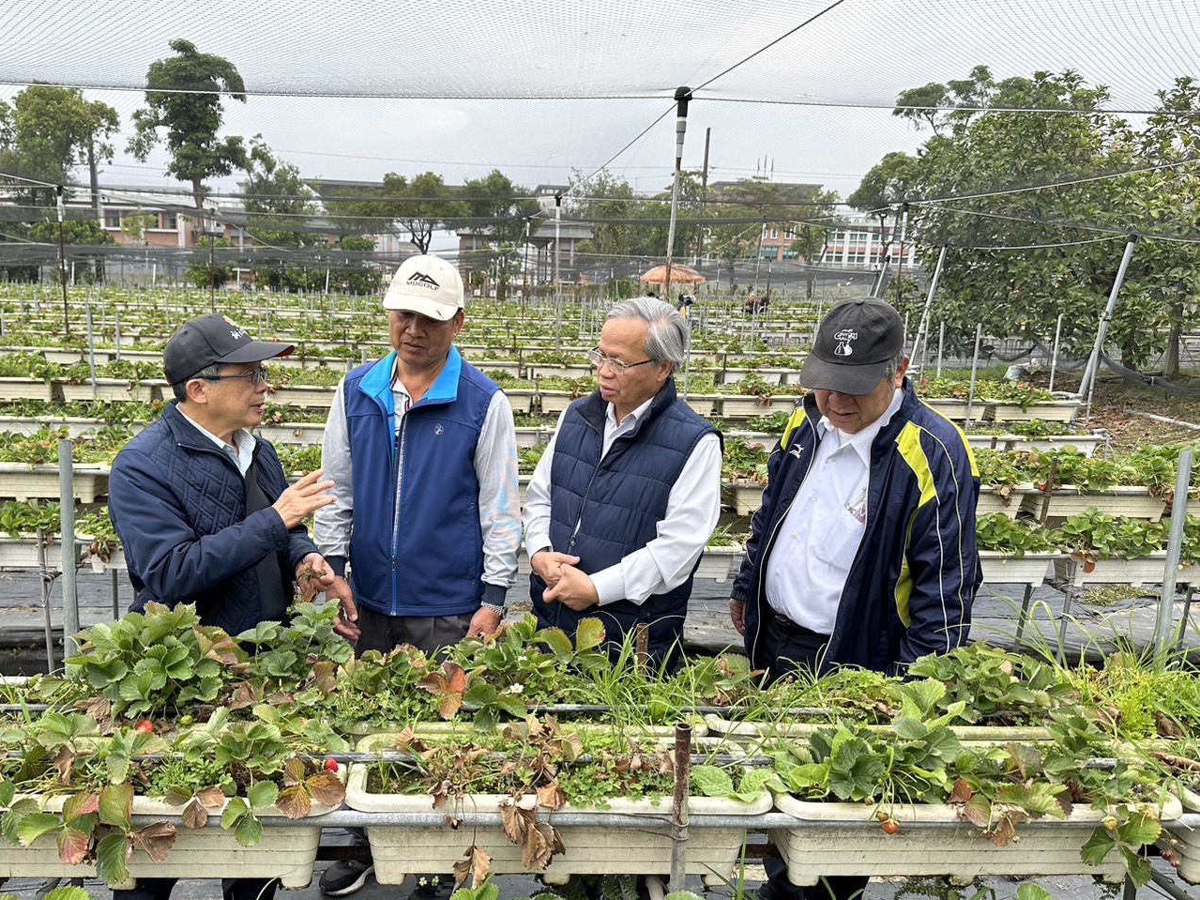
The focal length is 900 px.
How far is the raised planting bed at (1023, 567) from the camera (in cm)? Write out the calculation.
Edge pixels: (980, 563), (1052, 566)
Real size: about 33.0 cm
Size in pixels = sqrt((1052 - 980)^2 + (566 - 563)^2) = 72 px
Depth = focal length * real size / size in pixels = 900 * 33.0 / 72 = 412.5 cm
